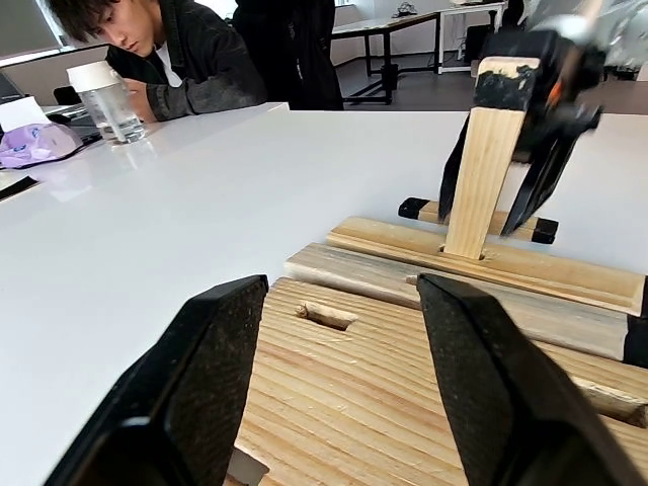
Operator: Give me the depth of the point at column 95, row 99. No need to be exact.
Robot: 60 centimetres
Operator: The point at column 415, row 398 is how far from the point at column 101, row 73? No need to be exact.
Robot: 78 centimetres
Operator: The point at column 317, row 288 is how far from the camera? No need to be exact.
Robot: 22 centimetres
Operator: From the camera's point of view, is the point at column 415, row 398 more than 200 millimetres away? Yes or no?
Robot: no
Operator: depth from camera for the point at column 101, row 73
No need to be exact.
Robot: 58 centimetres
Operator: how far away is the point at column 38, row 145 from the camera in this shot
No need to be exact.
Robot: 62 centimetres
